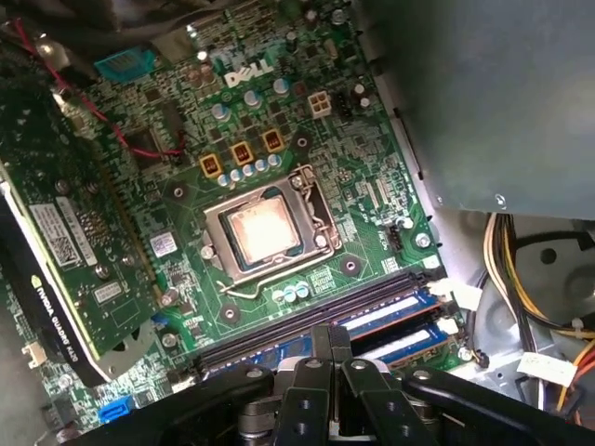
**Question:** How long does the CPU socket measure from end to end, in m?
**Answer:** About 0.073 m.

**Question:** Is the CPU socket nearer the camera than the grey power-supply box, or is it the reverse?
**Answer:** The grey power-supply box.

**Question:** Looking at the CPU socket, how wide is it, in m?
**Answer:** About 0.051 m.

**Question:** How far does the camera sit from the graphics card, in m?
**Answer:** About 0.147 m.

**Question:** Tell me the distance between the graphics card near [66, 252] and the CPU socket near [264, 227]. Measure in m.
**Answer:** About 0.095 m.

